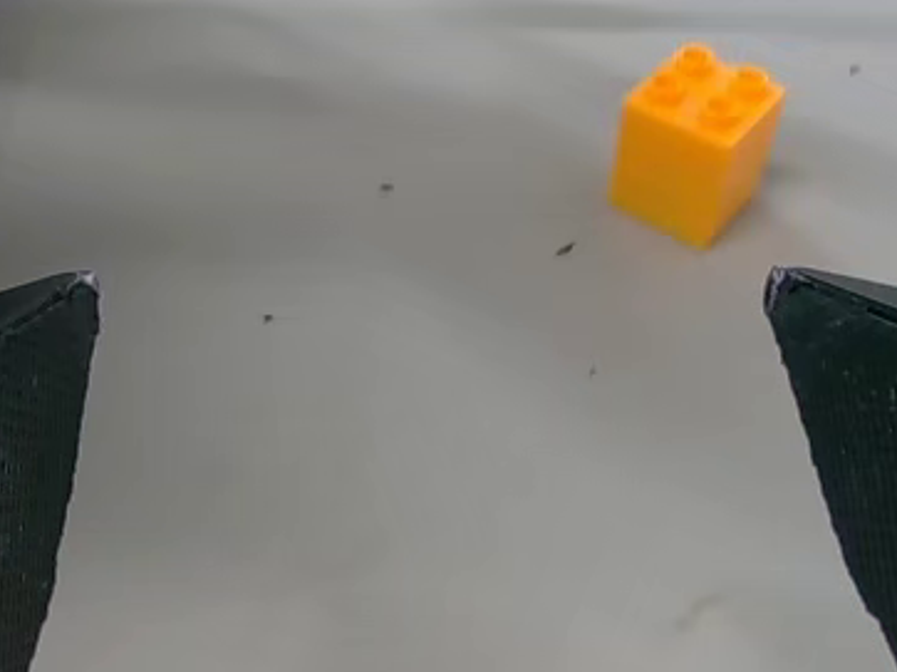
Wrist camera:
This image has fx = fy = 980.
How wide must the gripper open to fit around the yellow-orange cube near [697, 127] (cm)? 4.0 centimetres
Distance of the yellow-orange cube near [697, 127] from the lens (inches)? 9.4 inches
